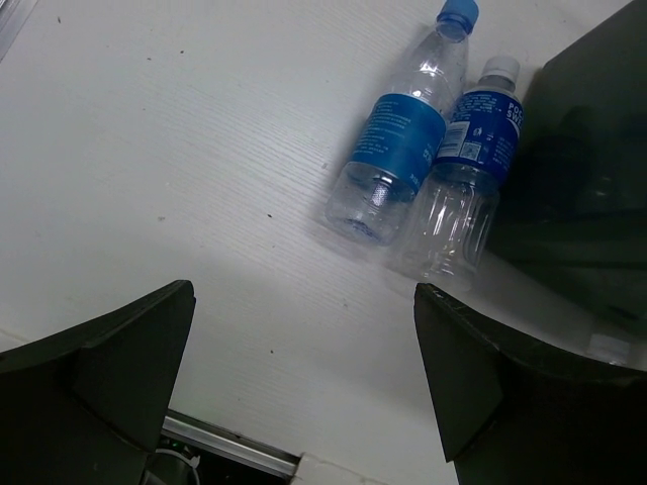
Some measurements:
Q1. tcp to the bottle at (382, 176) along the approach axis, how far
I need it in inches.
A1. 5.8 inches

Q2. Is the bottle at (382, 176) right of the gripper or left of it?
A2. right

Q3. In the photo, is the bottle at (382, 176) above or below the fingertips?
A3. above

